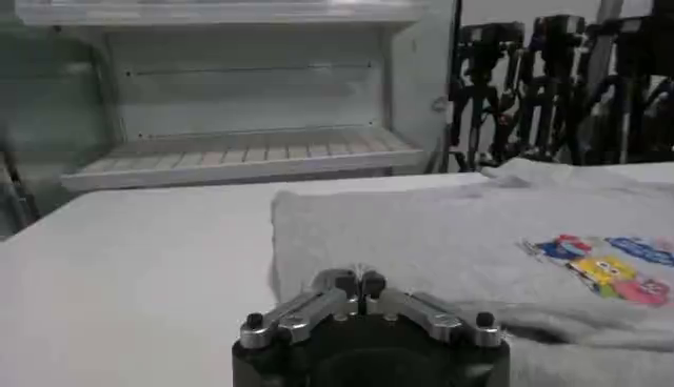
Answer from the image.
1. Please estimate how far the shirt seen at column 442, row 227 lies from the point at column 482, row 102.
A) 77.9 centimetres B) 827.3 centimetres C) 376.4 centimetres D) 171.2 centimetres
A) 77.9 centimetres
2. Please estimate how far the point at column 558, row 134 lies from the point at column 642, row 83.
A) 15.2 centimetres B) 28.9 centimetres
B) 28.9 centimetres
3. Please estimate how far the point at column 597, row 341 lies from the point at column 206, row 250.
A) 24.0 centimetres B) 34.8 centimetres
B) 34.8 centimetres
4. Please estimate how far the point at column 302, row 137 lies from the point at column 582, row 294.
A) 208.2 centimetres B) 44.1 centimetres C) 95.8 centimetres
C) 95.8 centimetres
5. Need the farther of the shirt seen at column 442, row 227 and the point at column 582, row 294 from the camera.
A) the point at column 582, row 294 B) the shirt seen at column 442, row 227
B) the shirt seen at column 442, row 227
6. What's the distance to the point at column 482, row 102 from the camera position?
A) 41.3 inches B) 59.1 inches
A) 41.3 inches
